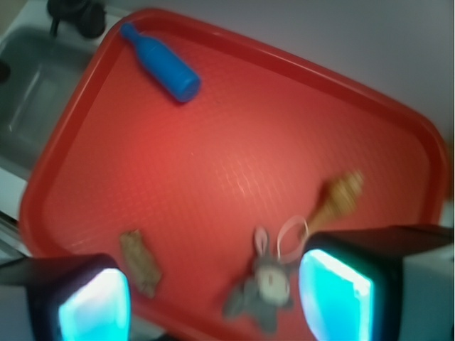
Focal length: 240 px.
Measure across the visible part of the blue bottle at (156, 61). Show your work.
Physical size ~ 3.2 cm
Endpoints: (148, 71), (169, 49)
Size in the image = sqrt((169 - 148)**2 + (71 - 49)**2) = 30 px
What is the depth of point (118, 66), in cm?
26.1
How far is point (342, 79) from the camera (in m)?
0.249
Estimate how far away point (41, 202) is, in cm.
23.3
